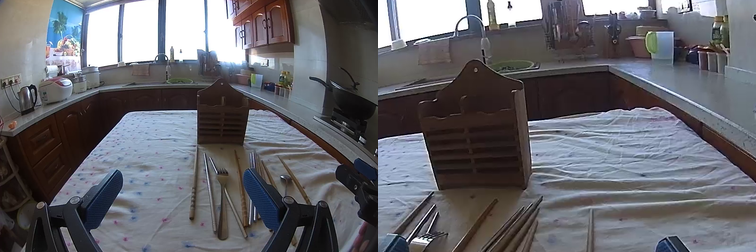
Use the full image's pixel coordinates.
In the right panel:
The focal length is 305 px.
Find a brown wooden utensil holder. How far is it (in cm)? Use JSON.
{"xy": [477, 132], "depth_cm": 41.2}
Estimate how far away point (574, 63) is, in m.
1.592
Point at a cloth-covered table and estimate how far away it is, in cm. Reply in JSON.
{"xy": [647, 177], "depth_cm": 41.3}
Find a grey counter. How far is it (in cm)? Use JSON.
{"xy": [746, 103], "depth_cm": 53.9}
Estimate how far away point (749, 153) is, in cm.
37.6
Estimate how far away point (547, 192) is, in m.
0.411
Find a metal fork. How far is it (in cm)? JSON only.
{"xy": [425, 241], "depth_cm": 32.4}
